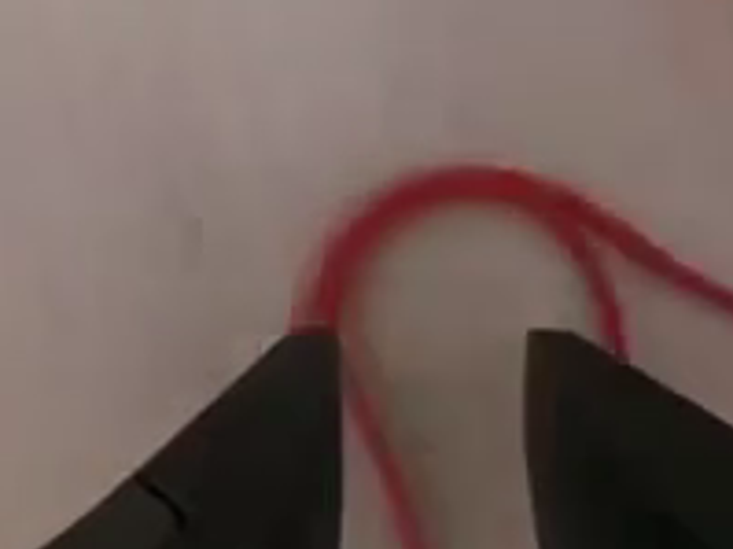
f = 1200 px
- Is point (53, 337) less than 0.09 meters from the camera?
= no
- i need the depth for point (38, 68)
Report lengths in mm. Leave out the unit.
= 117
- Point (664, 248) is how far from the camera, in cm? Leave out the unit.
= 11.7
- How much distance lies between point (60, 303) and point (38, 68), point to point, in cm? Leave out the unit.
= 2.4
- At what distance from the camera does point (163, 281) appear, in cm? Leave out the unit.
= 11.7
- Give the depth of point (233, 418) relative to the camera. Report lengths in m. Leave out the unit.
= 0.086
